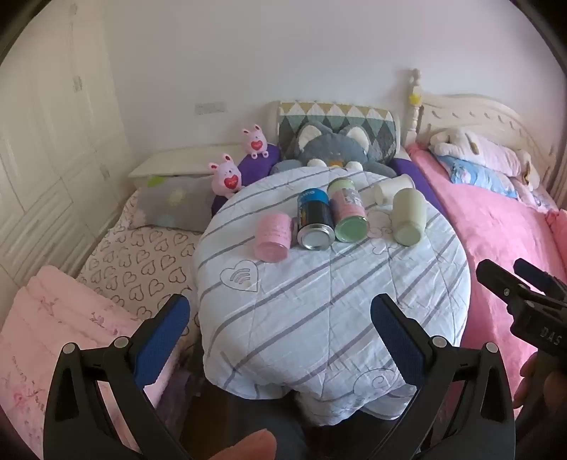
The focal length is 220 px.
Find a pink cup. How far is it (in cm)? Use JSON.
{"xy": [272, 243], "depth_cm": 34.0}
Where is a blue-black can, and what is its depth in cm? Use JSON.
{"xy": [315, 234], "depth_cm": 35.4}
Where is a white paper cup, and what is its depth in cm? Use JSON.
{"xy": [408, 214], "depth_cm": 35.4}
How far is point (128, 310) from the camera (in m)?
0.739
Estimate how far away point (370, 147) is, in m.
1.002
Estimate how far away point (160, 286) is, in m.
0.837
